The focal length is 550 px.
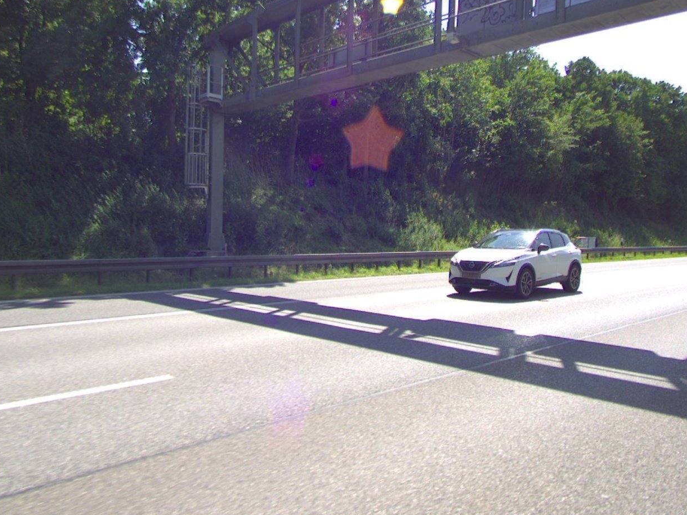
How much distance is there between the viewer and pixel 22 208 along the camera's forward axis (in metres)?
16.6

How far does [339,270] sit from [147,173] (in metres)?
8.47

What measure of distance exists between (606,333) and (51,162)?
1762cm

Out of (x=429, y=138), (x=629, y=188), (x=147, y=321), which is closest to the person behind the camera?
(x=147, y=321)

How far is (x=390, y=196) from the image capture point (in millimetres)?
31749

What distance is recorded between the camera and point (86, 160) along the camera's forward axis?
19.9m

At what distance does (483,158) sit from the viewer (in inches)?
1594

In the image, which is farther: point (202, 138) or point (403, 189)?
point (403, 189)

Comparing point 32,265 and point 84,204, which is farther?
point 84,204

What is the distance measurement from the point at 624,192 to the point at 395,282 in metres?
48.1

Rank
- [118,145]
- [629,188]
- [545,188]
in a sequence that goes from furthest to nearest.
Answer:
[629,188] → [545,188] → [118,145]

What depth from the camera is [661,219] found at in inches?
2524

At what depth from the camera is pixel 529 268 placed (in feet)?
44.2

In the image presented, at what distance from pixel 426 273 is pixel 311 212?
7.41m

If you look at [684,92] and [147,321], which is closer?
[147,321]

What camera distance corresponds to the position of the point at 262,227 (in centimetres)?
2109

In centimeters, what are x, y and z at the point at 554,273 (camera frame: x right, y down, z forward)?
(517, 38, 1429)

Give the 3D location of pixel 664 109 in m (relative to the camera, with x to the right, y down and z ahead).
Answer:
(35.04, -15.69, 63.83)

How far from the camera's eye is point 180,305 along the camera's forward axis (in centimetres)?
1079

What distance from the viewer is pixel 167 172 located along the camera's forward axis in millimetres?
21813

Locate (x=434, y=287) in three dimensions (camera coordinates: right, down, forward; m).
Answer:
(2.44, 0.78, 15.41)

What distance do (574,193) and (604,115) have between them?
7067mm

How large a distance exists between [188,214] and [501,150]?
27256mm
